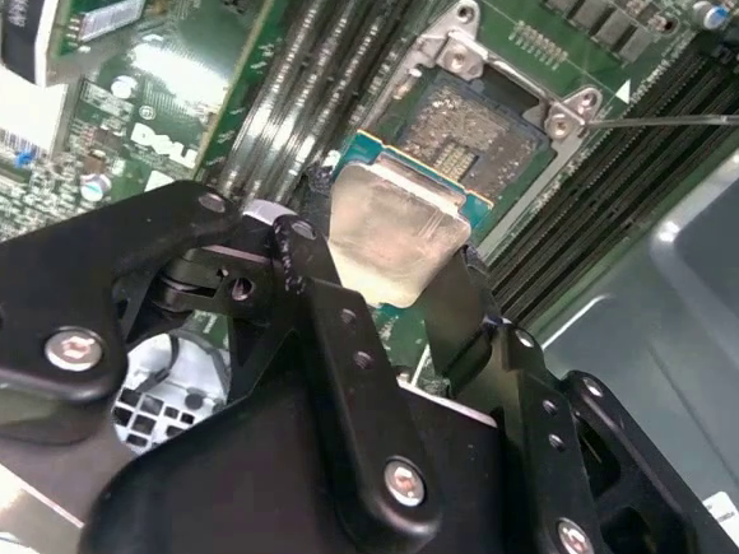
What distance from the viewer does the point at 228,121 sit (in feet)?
0.539

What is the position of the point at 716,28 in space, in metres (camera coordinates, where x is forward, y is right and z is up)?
(0.166, 0.114, 0.081)

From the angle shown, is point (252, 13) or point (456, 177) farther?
point (456, 177)

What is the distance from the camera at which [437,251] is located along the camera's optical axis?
0.495 feet

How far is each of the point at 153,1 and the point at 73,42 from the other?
46mm

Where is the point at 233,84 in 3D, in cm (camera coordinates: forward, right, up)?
(14.8, -4.1, 5.8)

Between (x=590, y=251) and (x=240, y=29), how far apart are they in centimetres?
16.7

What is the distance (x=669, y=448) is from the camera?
17.3cm

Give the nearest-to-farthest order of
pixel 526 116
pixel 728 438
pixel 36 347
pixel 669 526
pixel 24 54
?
1. pixel 36 347
2. pixel 669 526
3. pixel 24 54
4. pixel 728 438
5. pixel 526 116

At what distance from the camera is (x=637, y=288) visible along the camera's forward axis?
0.214m

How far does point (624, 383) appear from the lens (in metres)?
0.200

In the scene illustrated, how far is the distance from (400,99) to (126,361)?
0.147 m

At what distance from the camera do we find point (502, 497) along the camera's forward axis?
0.257 feet

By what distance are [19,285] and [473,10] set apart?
159 millimetres

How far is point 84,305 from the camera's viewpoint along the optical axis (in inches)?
2.56

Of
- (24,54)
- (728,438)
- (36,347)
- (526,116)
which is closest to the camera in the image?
(36,347)

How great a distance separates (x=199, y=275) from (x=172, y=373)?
0.698 ft

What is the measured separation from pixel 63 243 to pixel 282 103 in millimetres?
125

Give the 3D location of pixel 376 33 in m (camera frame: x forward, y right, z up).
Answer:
(0.169, 0.002, 0.083)

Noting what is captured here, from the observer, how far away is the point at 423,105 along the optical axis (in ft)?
0.599

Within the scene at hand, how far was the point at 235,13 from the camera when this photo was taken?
0.545ft

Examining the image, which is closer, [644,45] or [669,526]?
[669,526]

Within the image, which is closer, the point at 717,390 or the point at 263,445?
the point at 263,445
